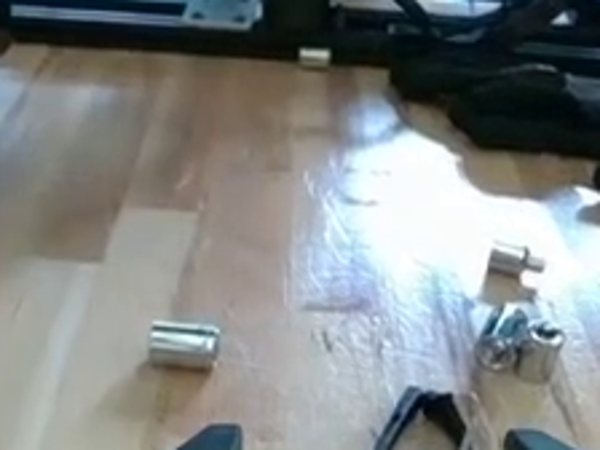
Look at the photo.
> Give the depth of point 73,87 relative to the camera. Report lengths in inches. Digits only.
22.5
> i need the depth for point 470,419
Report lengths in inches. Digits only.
12.8
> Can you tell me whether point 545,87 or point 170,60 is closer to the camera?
point 545,87
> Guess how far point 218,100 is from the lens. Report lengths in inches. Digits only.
22.5
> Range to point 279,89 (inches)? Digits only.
23.4
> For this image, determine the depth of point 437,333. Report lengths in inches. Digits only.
14.8
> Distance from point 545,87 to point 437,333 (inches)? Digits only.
8.9
